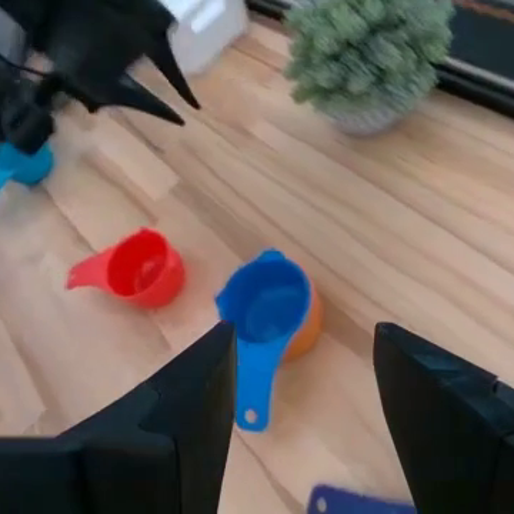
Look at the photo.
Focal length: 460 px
Moving the red cup over to the green spiky plant requires a horizontal shift in the frame to the right.
Gripper direction (vertical, image) to get closer to the green spiky plant: up.
Considering only the image's vertical axis, the way the green spiky plant lies from the red cup is up.
